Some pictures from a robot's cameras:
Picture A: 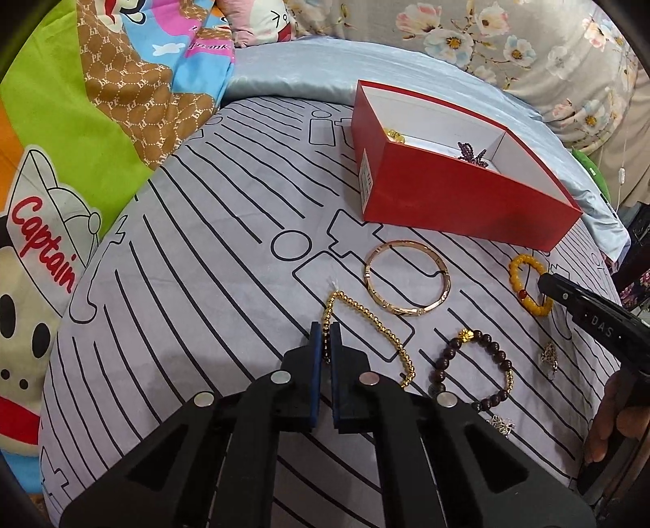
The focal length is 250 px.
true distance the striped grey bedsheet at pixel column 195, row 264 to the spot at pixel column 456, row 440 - 15cm.
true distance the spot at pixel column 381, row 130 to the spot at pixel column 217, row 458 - 17cm.
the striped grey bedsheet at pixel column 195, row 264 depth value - 14cm.
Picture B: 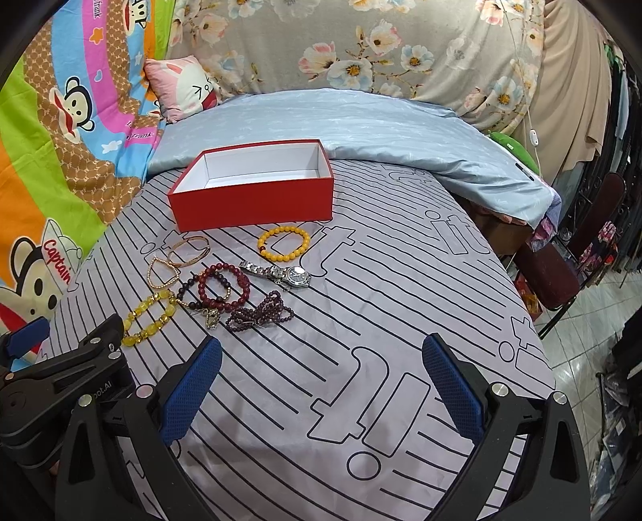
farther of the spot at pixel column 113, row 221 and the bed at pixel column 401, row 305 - The spot at pixel column 113, row 221.
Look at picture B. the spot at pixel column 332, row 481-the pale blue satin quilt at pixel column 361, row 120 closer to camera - The spot at pixel column 332, row 481.
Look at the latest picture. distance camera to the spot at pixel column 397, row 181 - 44cm.
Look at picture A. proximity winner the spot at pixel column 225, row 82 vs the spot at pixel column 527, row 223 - The spot at pixel column 527, row 223.
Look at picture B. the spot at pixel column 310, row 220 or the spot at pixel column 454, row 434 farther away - The spot at pixel column 310, row 220.
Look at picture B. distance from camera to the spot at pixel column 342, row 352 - 21cm.
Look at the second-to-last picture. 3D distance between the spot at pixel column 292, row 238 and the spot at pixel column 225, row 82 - 32cm.
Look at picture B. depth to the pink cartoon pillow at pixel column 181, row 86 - 69cm.
